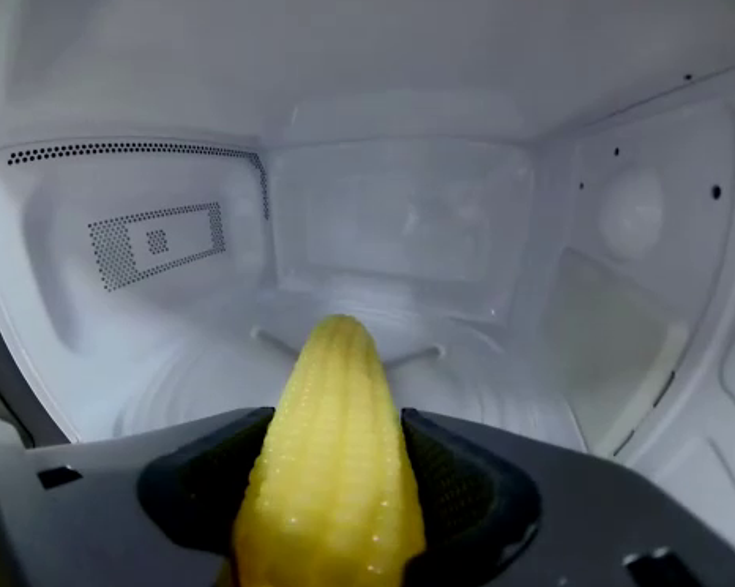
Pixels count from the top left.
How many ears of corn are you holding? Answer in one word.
One
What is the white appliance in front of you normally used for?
It is a microwave, normally used for heating or cooking food.
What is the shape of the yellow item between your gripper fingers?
It is a long shape that tapers to a rounded tip.
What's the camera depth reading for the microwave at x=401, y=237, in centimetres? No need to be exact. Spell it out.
twenty-five centimetres
